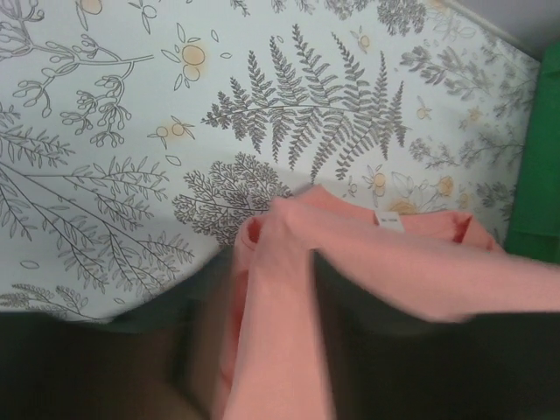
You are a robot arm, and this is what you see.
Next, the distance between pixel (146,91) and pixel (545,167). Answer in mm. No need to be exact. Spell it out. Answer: Three hundred thirty-six millimetres.
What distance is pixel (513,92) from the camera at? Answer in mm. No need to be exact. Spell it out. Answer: Three hundred fifteen millimetres.
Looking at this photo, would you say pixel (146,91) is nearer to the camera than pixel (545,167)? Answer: Yes.
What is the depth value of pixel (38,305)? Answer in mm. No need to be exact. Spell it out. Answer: One hundred seventy-three millimetres.
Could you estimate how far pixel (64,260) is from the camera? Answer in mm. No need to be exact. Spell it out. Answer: One hundred seventy-six millimetres.
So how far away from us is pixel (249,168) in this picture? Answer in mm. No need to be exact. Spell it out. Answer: Two hundred fourteen millimetres.
